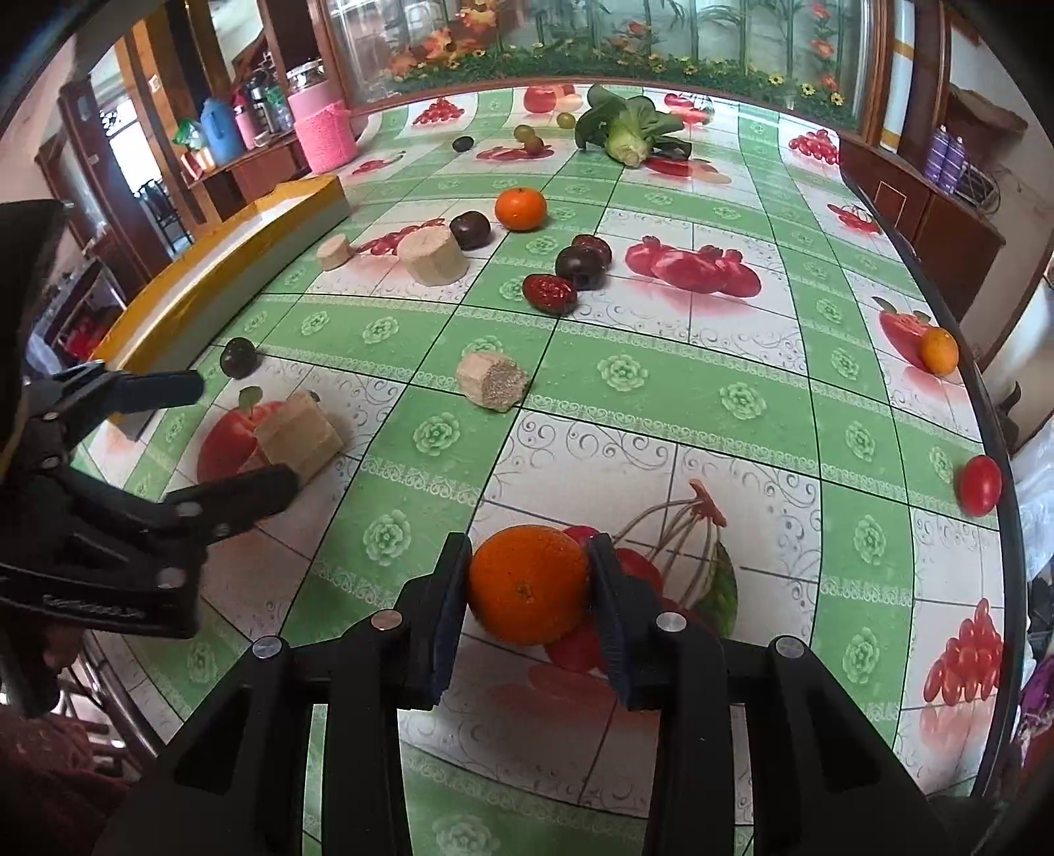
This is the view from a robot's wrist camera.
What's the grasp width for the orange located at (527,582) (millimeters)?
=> About 30 millimeters.
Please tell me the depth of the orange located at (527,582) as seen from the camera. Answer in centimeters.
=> About 9.3 centimeters.
